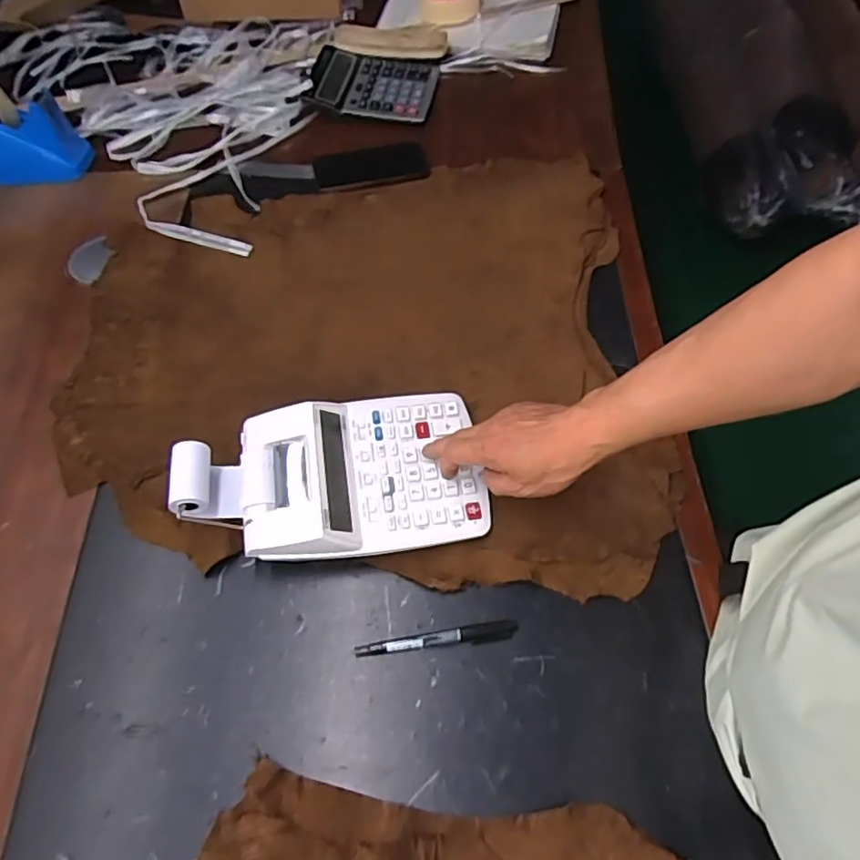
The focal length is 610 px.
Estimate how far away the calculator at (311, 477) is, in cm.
56.8
